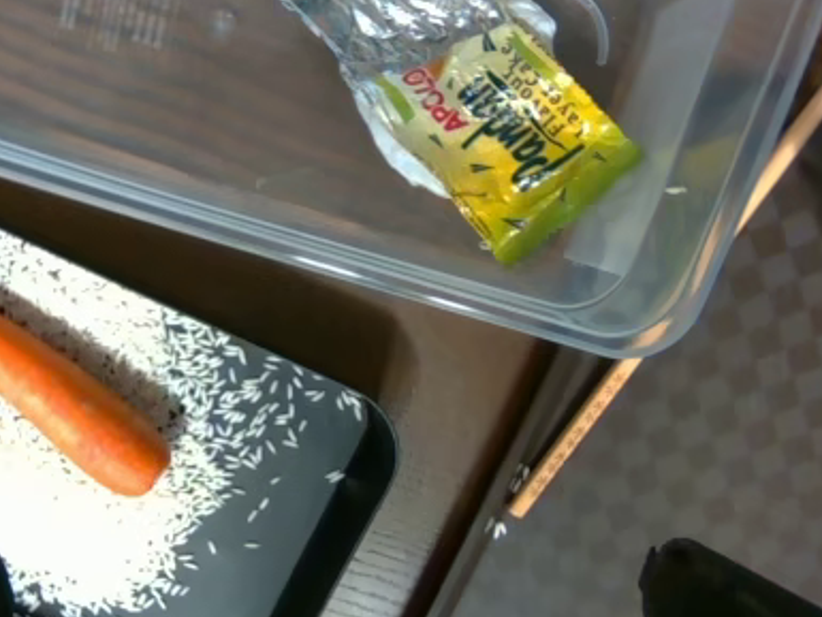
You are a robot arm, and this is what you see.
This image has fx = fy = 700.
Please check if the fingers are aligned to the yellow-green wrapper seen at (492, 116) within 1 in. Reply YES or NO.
NO
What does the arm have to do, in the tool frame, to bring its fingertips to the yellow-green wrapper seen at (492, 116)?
It's 0.055 m right, 0.036 m up and 0.170 m forward in the gripper's frame.
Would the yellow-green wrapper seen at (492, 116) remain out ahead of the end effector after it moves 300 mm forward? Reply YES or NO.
NO
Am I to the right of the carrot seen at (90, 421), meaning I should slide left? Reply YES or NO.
YES
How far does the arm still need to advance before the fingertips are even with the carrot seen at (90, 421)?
That'd be 0.149 m.
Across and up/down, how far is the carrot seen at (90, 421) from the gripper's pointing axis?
The in-plane displacement from the gripper axis to the carrot seen at (90, 421) amounts to 0.090 m left and 0.072 m down.
